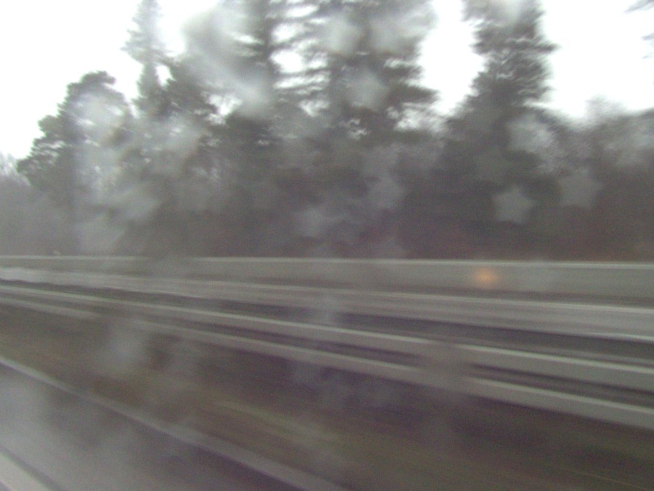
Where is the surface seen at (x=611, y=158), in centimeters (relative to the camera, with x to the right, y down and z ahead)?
(1616, -477, 2976)

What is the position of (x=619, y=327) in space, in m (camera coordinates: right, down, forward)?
(1.85, 0.51, 3.33)

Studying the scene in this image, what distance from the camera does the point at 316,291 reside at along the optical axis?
4.57m

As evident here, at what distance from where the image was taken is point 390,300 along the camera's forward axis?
13.6 ft

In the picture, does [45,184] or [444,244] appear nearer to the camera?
[444,244]

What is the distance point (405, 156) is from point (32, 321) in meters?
24.4

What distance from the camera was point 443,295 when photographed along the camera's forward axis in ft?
12.4

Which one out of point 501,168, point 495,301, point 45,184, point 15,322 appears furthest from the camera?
point 45,184

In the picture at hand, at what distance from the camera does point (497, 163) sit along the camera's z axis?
29.6m

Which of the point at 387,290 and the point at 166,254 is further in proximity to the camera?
the point at 166,254

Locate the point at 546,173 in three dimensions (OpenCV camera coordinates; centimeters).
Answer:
(1305, -415, 3138)

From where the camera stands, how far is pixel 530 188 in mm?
30948

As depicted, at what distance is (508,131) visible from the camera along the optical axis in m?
31.4

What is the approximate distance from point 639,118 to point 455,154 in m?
9.62

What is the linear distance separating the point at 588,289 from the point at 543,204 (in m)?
29.4

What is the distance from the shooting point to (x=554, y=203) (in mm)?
32232

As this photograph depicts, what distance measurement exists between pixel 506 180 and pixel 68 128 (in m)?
56.7

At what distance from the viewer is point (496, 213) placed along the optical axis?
3058 cm

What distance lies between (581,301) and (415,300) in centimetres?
118

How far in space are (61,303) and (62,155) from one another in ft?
247

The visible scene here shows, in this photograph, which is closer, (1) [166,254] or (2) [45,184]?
(1) [166,254]

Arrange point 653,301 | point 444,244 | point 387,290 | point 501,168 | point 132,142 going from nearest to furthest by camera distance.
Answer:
point 653,301, point 444,244, point 387,290, point 501,168, point 132,142

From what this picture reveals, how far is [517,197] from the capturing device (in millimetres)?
32442
